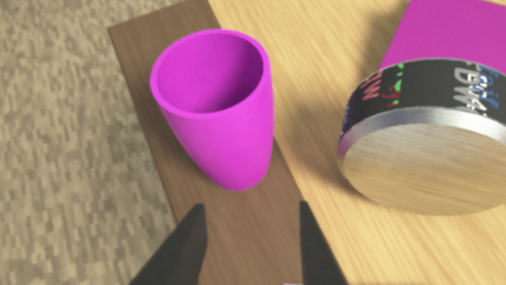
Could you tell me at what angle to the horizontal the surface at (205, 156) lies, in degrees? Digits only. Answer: 85
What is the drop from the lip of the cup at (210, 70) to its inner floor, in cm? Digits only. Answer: 7
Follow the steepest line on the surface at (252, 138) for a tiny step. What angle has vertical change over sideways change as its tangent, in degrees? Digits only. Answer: 86
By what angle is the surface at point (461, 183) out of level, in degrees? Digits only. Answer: 90
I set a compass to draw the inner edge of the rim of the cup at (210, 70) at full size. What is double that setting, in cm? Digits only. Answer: 5
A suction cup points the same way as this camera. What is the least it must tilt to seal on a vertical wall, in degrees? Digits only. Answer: 54
